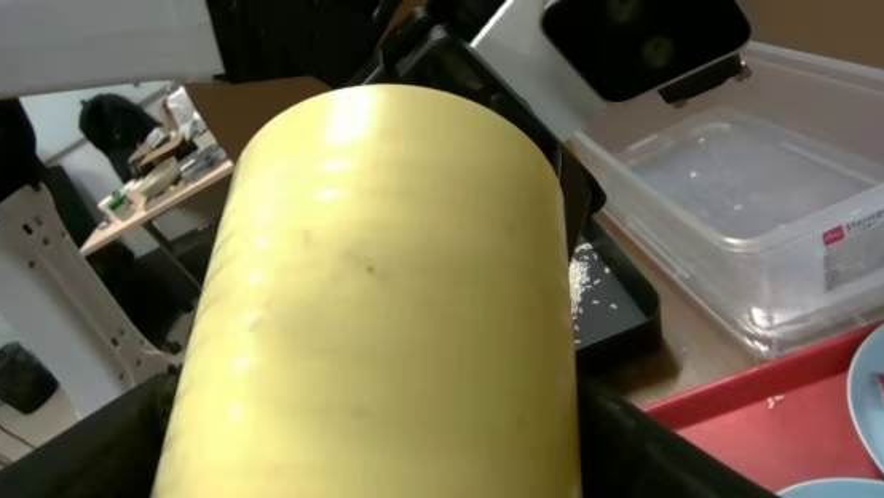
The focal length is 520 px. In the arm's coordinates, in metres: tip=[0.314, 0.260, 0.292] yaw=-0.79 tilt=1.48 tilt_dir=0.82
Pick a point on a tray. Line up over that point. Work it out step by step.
Tray: at (785, 441)
Where the gripper would land: (370, 399)
Error right in the image ≈ 0.135 m
Error up in the image ≈ 0.138 m, after correcting for the viewing angle (in raw pixels, the point is below the landing spot)
Image right, in the arm's axes = (cos(yaw), sin(yaw)) = (cos(-0.79), sin(-0.79)) = (0.704, -0.710)
Image up, in the arm's axes = (-sin(yaw), cos(yaw)) = (0.710, 0.704)
Move = error right · image right + error up · image up = 0.135 · (0.704, -0.710) + 0.138 · (0.710, 0.704) = (0.193, 0.001) m
Target = tip + move = (0.314, 0.260) + (0.193, 0.001) = (0.507, 0.261) m
Length of the move = √(0.193² + 0.001²) = 0.193 m
Lined up already (within 0.02 m)? 0.193 ≥ 0.02, so no
